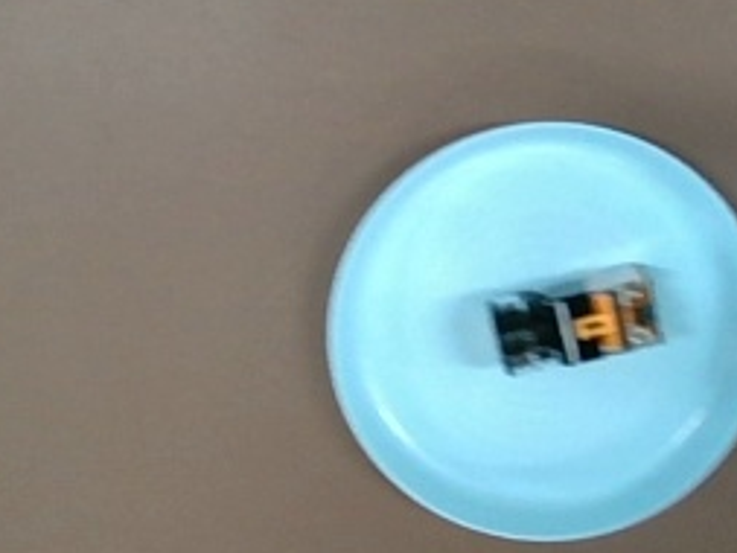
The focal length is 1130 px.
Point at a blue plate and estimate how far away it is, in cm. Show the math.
Position in the image: (549, 452)
Opposite edges: (396, 483), (701, 179)
Apparent span = √((701 - 396)² + (483 - 179)²) = 431 px
True span ≈ 18.6 cm
Distance = focal length × true span / apparent span = 1130 × 18.6 / 431 = 48.8 cm
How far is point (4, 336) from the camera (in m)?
0.523
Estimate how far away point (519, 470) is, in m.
0.510
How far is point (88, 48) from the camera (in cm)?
49.1
